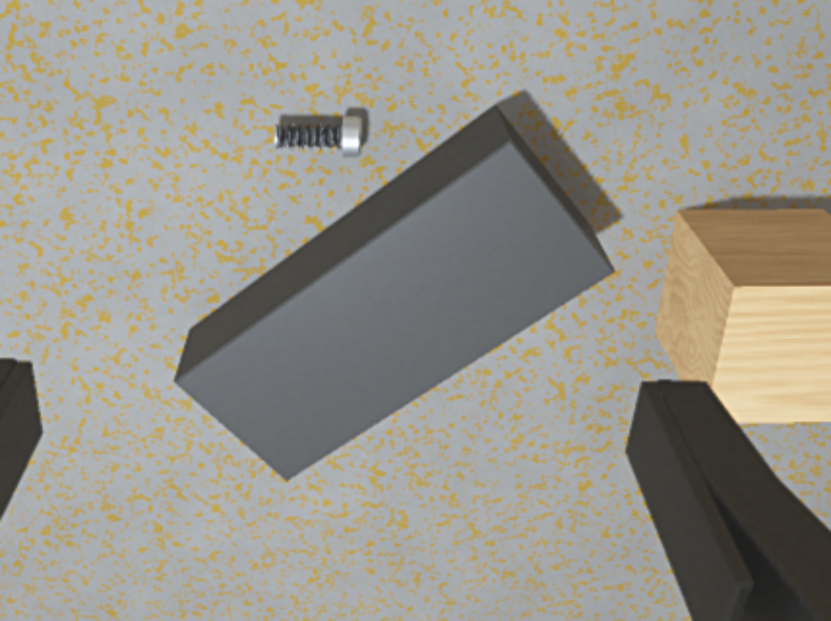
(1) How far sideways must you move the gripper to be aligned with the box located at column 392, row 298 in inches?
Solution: right 0.6
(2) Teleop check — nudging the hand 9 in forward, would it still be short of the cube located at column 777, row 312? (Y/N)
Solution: N
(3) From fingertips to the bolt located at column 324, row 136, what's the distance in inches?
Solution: 7.8
